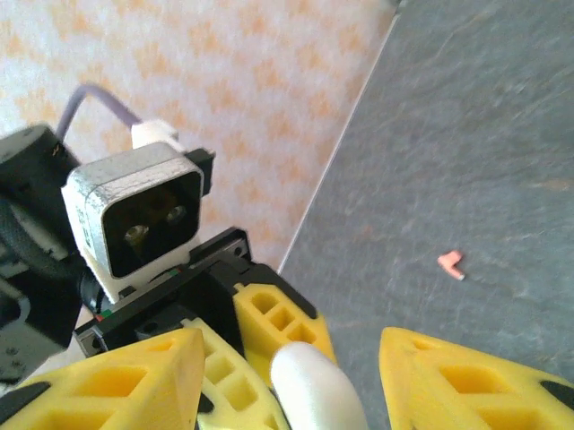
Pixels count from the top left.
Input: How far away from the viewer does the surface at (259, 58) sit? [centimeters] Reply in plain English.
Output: Depth: 64 centimeters.
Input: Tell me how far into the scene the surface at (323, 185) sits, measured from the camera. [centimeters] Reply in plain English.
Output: Roughly 64 centimeters from the viewpoint.
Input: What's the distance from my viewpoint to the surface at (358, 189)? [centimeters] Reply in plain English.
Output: The depth is 55 centimeters.
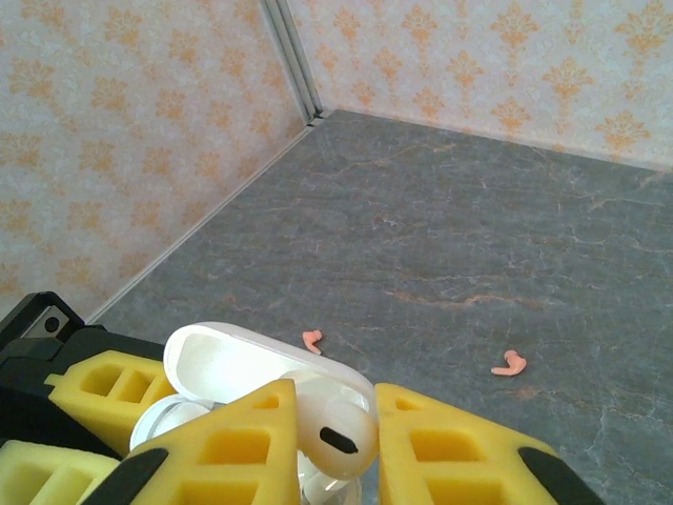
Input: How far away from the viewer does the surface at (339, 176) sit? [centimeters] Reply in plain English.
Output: Depth: 68 centimeters.
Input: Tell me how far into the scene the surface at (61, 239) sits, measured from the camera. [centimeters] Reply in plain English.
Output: Roughly 62 centimeters from the viewpoint.
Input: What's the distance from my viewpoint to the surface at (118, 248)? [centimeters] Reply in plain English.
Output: The depth is 69 centimeters.
